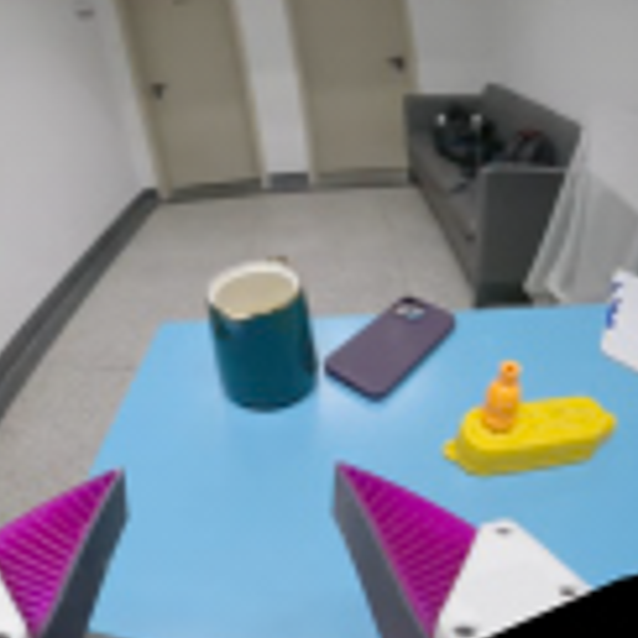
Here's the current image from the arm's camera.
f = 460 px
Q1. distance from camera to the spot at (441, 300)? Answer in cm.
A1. 209.5

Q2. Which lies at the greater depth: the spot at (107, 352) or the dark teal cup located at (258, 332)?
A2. spot at (107, 352)

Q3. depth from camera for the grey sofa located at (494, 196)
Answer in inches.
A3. 65.8

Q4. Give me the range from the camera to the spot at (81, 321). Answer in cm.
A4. 217.4

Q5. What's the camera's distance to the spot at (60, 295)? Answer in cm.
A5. 225.0

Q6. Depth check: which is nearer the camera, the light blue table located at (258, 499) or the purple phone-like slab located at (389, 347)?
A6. light blue table

